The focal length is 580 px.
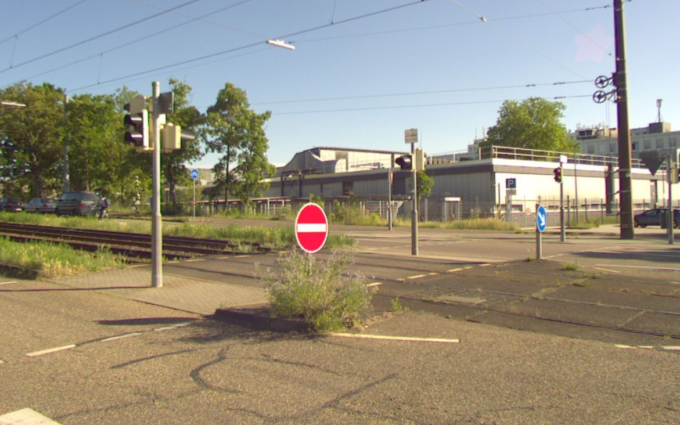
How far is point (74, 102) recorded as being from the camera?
5499cm

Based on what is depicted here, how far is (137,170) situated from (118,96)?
36.0ft

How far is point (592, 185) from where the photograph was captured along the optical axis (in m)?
60.7

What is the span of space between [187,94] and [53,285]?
39.2m

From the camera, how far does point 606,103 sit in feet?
84.9

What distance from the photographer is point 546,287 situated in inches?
378

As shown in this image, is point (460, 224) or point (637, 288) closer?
point (637, 288)

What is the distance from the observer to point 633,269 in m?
12.4

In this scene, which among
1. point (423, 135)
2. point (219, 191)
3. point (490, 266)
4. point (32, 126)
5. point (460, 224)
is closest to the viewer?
point (490, 266)

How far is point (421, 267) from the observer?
1220cm

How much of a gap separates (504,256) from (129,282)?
9976mm

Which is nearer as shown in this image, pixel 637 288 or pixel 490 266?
pixel 637 288

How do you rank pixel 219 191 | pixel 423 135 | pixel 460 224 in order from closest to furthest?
pixel 423 135
pixel 460 224
pixel 219 191

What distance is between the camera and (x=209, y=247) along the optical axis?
18177mm

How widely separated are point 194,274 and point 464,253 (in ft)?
28.6

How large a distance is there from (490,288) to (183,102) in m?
39.7

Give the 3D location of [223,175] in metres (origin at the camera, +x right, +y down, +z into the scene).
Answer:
(-9.13, -2.84, 44.86)

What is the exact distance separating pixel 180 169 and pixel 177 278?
1435 inches

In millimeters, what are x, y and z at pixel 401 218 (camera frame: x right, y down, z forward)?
(3577, 320, 34102)

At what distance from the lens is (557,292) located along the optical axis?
896 centimetres

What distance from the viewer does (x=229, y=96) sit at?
142ft

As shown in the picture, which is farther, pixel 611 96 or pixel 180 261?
pixel 611 96

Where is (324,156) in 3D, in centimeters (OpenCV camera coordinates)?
(-203, -703, 7439)
